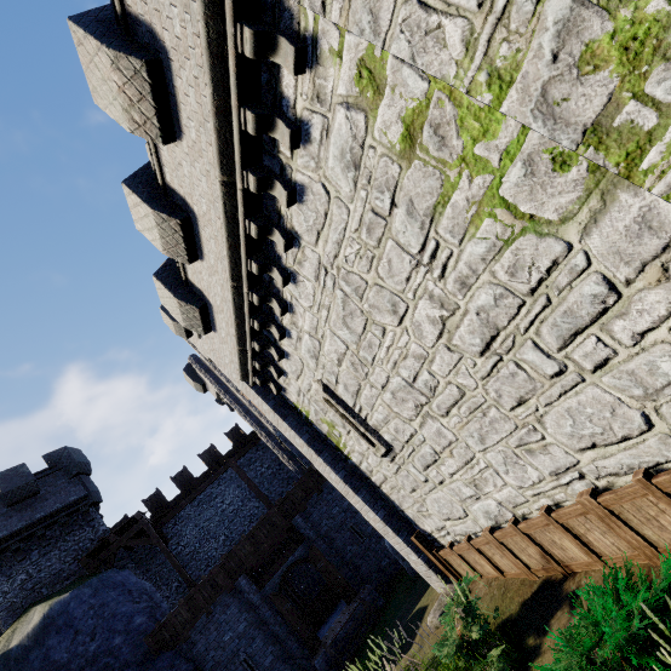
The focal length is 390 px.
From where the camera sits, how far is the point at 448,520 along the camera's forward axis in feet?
29.7

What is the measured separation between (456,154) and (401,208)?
3.46 ft

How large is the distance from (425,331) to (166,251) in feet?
21.5

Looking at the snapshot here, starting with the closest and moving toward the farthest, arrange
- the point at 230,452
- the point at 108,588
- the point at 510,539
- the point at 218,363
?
the point at 510,539
the point at 218,363
the point at 108,588
the point at 230,452

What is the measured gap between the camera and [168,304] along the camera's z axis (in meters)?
11.5

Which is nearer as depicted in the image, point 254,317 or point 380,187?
point 380,187

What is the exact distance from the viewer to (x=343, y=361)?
27.3 feet

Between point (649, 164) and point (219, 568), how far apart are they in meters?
18.8

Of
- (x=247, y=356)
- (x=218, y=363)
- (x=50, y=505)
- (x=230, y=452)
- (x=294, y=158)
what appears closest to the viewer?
(x=294, y=158)

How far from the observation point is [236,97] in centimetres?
530

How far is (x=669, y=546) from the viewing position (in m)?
4.75

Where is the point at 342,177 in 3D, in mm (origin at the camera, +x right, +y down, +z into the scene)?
(99, -2220, 5340)

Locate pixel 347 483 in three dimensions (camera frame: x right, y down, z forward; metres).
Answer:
(0.35, 4.20, 11.21)

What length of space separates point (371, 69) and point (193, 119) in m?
3.43

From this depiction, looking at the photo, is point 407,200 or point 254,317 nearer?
point 407,200

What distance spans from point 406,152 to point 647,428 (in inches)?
164

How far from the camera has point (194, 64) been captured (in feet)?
17.7

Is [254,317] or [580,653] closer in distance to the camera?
[580,653]

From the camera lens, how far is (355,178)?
5179 mm

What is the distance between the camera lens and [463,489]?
308 inches

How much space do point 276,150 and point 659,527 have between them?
7.29 metres

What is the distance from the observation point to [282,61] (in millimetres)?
4737

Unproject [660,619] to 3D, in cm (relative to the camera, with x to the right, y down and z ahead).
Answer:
(327, 285, 388)
